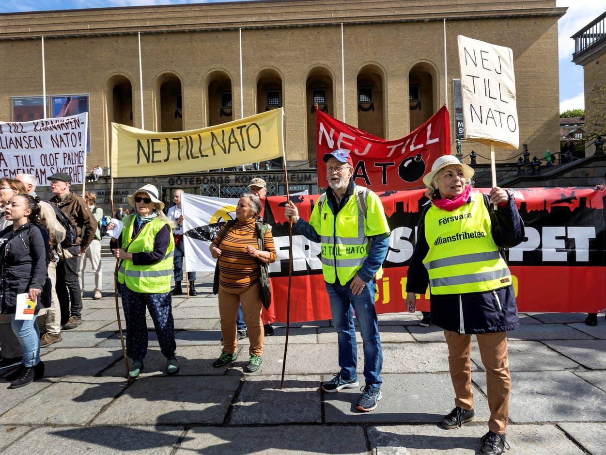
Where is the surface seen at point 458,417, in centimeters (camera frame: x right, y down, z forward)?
(108, 133, 268)

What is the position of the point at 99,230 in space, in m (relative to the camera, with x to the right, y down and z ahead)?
(-3.92, 0.06, 7.43)

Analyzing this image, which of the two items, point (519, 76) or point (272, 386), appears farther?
point (519, 76)

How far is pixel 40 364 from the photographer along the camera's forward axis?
12.2 ft

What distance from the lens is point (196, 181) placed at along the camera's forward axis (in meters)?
24.5

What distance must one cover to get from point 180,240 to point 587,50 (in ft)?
101

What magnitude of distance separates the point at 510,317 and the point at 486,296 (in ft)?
0.69

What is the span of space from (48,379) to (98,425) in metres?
1.29

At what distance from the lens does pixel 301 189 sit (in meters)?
24.6

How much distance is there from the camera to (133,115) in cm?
3024

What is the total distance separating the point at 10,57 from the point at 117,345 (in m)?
36.8

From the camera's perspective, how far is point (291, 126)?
29.8 m

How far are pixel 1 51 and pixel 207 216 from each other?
3538 cm

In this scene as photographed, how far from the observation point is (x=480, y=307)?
2.47m

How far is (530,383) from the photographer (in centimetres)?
332

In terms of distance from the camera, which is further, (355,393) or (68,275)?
(68,275)

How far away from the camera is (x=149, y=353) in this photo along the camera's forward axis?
439 centimetres

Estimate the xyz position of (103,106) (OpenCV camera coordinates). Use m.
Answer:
(-15.67, -9.46, 30.26)

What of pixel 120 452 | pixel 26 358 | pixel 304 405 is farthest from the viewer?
pixel 26 358

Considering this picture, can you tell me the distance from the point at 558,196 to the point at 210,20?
32.9 meters

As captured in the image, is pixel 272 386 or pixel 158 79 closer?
pixel 272 386

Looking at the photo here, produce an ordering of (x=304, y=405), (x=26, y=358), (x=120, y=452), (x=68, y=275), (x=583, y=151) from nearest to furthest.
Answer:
1. (x=120, y=452)
2. (x=304, y=405)
3. (x=26, y=358)
4. (x=68, y=275)
5. (x=583, y=151)

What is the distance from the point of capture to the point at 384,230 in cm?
301
